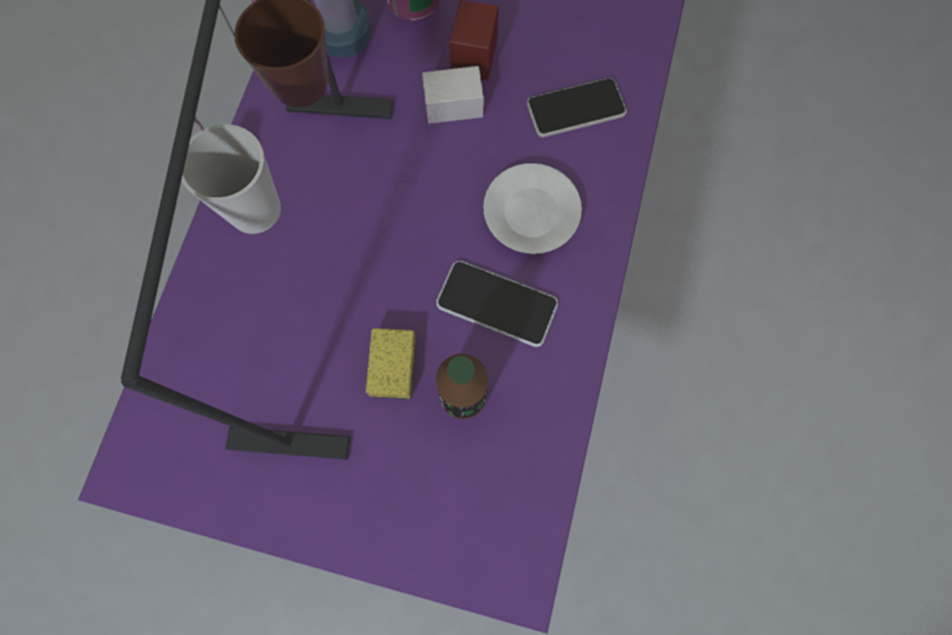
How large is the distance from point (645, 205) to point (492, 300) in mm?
1044

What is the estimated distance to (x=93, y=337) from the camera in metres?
1.773

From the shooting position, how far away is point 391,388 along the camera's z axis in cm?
90.6

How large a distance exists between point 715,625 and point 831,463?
1.580ft

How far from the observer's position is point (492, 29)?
39.76 inches

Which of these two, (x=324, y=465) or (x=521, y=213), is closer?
(x=324, y=465)

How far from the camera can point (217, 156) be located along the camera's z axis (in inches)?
24.06

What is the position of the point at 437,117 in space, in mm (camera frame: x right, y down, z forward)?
(-57, -300, 1042)

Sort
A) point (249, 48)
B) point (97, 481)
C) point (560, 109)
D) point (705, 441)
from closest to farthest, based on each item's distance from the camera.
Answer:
point (249, 48), point (97, 481), point (560, 109), point (705, 441)

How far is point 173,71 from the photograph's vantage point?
78.33 inches

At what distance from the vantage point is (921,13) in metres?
2.051

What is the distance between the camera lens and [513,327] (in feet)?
3.145

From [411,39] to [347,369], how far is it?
1.757 feet

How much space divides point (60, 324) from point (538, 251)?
4.627 ft

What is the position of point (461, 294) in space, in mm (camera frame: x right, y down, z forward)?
(-20, -33, 972)

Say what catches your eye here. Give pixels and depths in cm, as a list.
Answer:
- bottle [462,385]: 78.3 cm
- plate [533,208]: 101.2 cm

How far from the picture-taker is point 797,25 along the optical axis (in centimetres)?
203.8

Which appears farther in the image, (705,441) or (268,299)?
(705,441)
